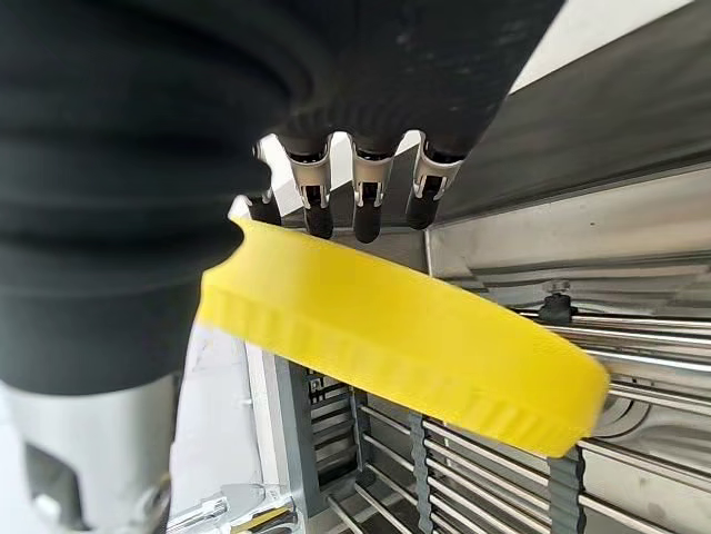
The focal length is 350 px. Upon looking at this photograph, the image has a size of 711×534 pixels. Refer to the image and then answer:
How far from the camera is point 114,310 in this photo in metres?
0.05

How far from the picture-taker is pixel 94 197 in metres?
0.04

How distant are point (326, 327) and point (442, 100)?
0.226ft

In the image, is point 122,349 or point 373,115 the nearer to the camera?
point 122,349

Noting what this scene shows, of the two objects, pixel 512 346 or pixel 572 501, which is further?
pixel 572 501

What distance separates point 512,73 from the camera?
0.234 ft

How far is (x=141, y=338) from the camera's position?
0.05m

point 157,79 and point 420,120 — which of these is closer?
point 157,79

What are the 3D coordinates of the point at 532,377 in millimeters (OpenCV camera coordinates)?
(63, 30, 113)

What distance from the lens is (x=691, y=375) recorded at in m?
0.13

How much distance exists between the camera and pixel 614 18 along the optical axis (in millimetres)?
98

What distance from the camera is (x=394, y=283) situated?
109mm

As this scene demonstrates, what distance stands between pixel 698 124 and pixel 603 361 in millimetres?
117

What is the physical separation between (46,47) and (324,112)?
54 mm

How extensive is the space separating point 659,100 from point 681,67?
0.03m

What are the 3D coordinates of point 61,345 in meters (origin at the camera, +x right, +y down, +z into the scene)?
(-0.038, 0.009, 0.049)

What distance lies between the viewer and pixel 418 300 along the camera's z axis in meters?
0.11

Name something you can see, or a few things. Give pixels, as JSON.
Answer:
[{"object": "plate", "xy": [411, 340]}]
